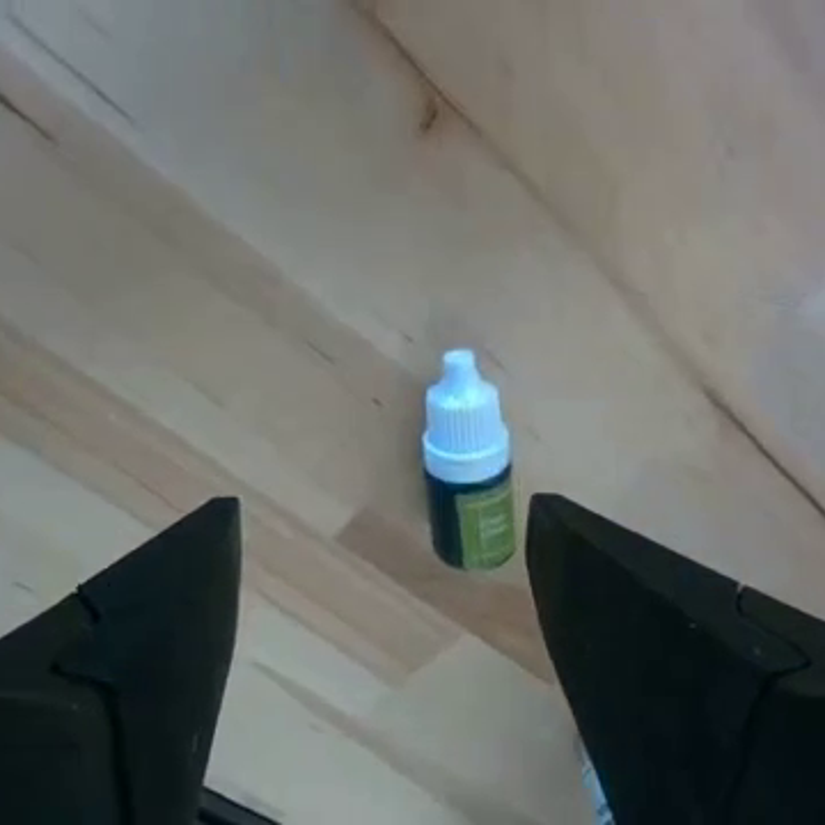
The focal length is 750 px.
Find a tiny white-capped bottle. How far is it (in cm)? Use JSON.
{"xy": [468, 486], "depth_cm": 15.3}
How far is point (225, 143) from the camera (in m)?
0.14
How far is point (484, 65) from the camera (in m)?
0.13
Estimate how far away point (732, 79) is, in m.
0.13
